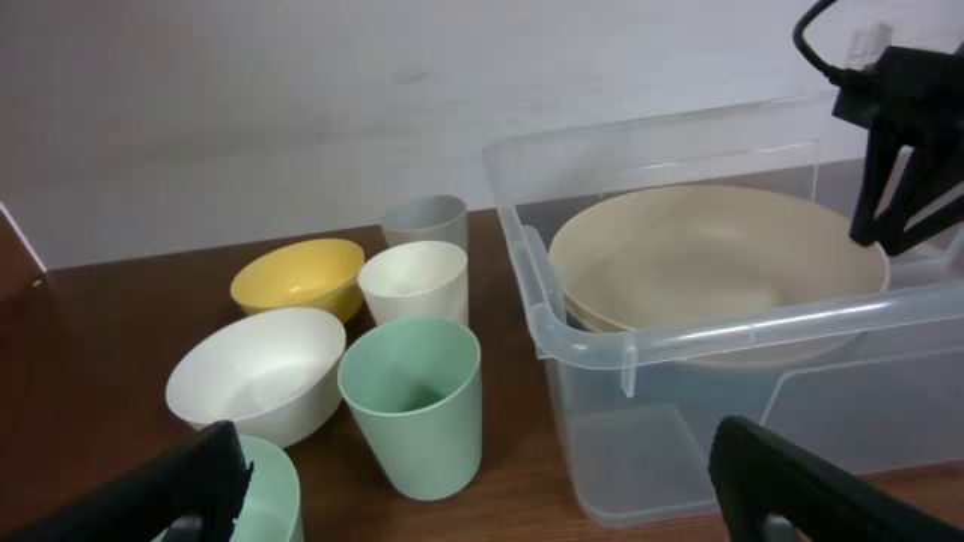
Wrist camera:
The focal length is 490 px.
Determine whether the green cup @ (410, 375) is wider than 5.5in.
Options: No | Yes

No

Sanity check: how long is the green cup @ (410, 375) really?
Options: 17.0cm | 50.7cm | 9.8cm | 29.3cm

9.8cm

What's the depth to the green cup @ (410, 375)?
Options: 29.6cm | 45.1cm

29.6cm

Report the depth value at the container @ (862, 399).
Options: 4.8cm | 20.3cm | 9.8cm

20.3cm

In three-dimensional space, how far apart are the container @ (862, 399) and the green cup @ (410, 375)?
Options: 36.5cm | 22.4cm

22.4cm

